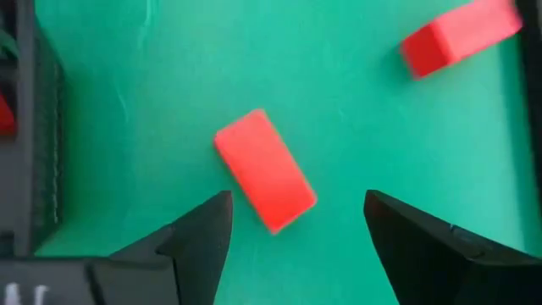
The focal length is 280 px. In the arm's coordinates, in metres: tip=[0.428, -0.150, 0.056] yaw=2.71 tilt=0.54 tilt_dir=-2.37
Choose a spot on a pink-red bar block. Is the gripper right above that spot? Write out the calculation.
Pink-red bar block: pixel (251, 146)
Spot straight below the gripper: (283, 198)
Error right in the picture ~ -0.016 m
Error up in the picture ~ 0.025 m
Picture right, in the arm's axes = (cos(yaw), sin(yaw)) = (cos(2.71), sin(2.71)) = (-0.908, 0.418)
Picture up, in the arm's axes = (-sin(yaw), cos(yaw)) = (-0.418, -0.908)
Move = error right * picture right + error up * picture up = -0.016 * (-0.908, 0.418) + 0.025 * (-0.418, -0.908) = (0.004, -0.029) m
Target = tip + move = (0.428, -0.150) + (0.004, -0.029) = (0.432, -0.179) m
Distance to move = sqrt(0.004**2 + (-0.029)**2) = 0.029 m
Lined up (within 0.02 m)? 0.029 >= 0.02, so no
